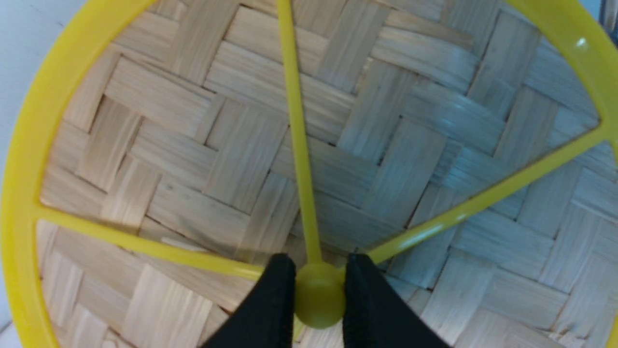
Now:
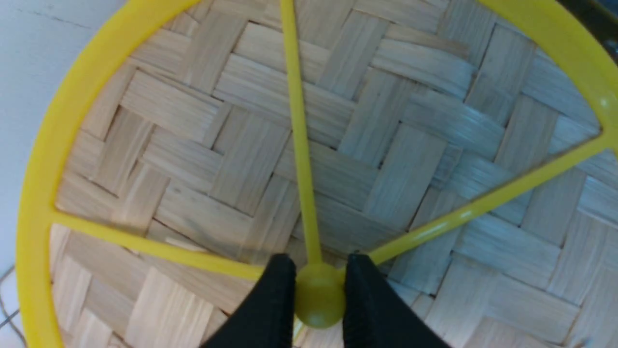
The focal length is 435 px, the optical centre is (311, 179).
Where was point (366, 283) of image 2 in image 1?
on the gripper
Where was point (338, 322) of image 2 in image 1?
on the gripper
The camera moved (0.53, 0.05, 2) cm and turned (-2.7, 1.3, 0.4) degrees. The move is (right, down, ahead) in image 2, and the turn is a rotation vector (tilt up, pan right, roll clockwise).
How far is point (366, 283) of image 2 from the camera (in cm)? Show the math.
Match in image 1: it moves with the camera, so can't triangulate
Estimated depth ≈ 9.7 cm
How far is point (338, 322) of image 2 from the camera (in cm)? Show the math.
Match in image 1: it moves with the camera, so can't triangulate
Estimated depth ≈ 11.5 cm
